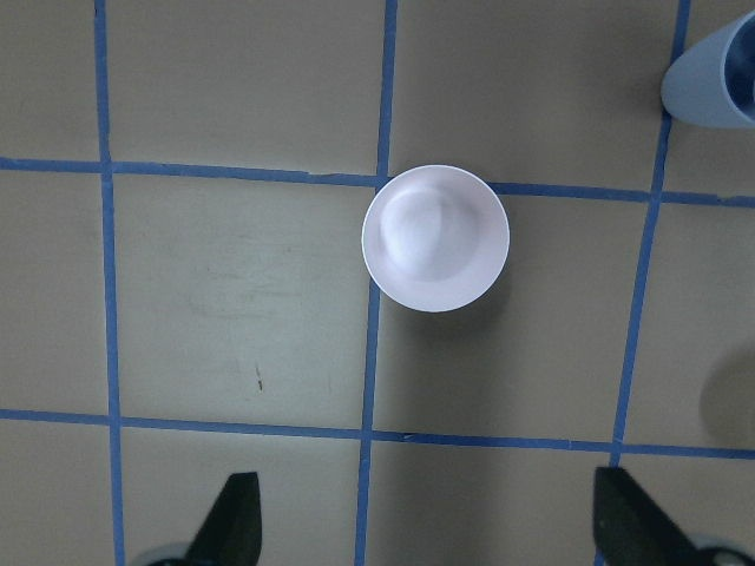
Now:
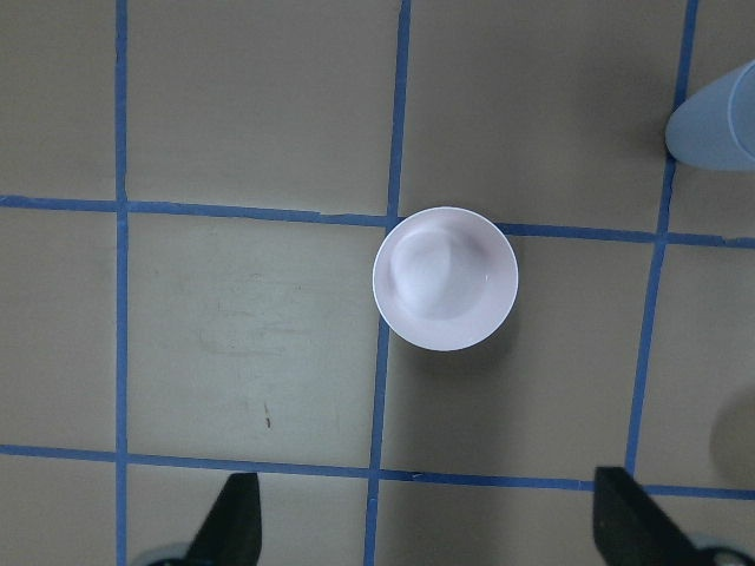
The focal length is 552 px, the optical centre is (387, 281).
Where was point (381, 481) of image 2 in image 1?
[373, 442]
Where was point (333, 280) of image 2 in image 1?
[322, 241]
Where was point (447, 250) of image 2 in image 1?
[438, 210]
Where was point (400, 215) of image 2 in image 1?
[390, 174]
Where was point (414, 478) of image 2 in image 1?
[406, 439]
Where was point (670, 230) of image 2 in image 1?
[665, 189]
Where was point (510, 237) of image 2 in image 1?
[502, 197]
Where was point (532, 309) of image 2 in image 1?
[524, 270]
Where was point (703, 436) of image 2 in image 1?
[694, 397]
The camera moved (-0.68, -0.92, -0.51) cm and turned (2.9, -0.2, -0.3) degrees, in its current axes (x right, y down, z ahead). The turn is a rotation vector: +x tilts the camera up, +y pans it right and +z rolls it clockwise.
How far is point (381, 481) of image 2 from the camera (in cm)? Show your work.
In image 1: (373, 442)
Lens distortion: small
Without the rotation = (373, 442) rotated by (-2.9, 0.2, 0.3) degrees = (374, 473)
Parallax in y = 473 − 481 = -8 px, too small to triangulate
Estimated depth ≈ 52.8 cm
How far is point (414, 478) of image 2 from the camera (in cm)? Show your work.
In image 1: (406, 439)
Lens distortion: small
Without the rotation = (406, 439) rotated by (-2.9, 0.2, 0.3) degrees = (407, 470)
Parallax in y = 470 − 478 = -8 px, too small to triangulate
Estimated depth ≈ 52.5 cm
